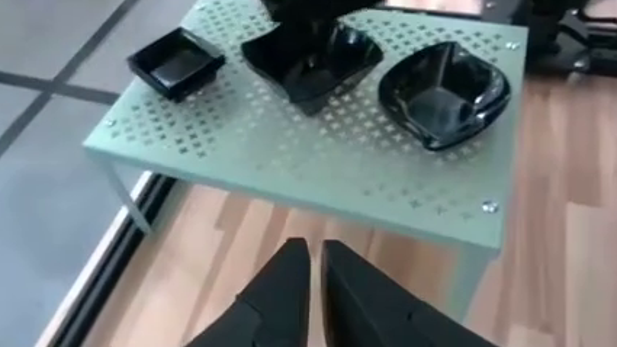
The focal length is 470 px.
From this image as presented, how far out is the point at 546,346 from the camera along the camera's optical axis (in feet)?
1.330

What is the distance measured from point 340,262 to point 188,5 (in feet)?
8.527

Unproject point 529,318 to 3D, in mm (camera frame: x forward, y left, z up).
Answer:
(420, -192, -127)

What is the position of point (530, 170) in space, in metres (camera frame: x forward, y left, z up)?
(0.522, -0.238, 0.003)

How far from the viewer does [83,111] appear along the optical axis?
6.441 feet

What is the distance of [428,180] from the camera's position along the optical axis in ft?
1.087

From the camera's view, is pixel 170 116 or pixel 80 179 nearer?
pixel 170 116

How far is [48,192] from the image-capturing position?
5.528 ft

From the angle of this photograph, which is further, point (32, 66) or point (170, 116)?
point (32, 66)

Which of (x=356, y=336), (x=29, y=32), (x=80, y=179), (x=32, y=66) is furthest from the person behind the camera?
(x=29, y=32)

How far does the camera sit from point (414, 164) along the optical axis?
340 mm

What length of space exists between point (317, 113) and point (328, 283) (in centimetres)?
29.3

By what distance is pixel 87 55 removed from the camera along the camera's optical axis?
222.4 centimetres

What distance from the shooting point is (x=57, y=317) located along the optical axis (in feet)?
1.430

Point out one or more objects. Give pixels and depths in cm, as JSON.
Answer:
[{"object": "pale green perforated board", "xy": [289, 150], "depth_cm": 35.8}]

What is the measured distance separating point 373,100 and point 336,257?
0.302 m

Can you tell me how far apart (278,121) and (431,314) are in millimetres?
316

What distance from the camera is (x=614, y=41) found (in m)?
0.609
